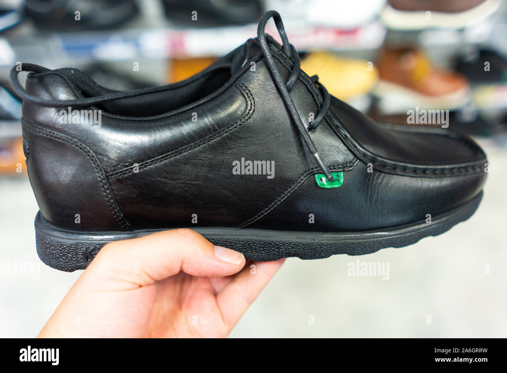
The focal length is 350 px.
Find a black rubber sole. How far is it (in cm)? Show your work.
Location: (251, 240)
Endpoints: (38, 249), (473, 213)
Span in the image = √((473 − 38)² + (249 − 213)²) = 436 px
Actual span ≈ 29.4 cm
Distance from the camera = focal length × actual span / span in the image = 350 × 29.4 / 436 = 23.6 cm
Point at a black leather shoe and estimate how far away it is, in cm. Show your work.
Location: (234, 164)
Endpoints: (25, 150), (483, 178)
Span in the image = √((483 − 25)² + (178 − 150)²) = 459 px
Actual span ≈ 28.6 cm
Distance from the camera = focal length × actual span / span in the image = 350 × 28.6 / 459 = 21.8 cm
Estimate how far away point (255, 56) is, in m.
0.211
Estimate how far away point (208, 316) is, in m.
0.268
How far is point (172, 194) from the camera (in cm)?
21.1
